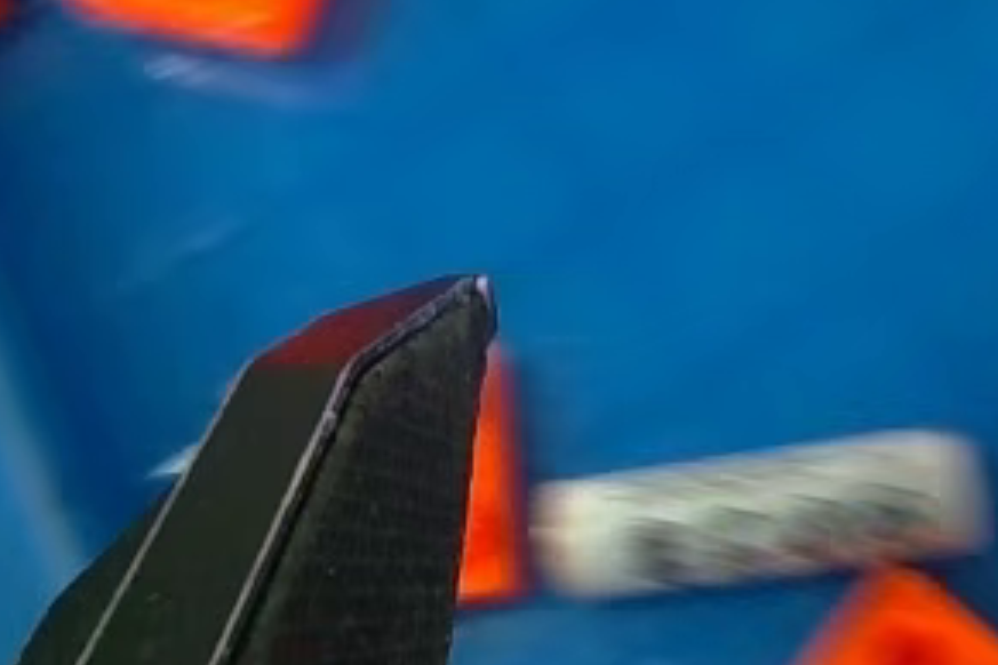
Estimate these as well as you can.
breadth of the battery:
1.4cm
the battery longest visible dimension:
5.0cm
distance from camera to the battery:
14.1cm
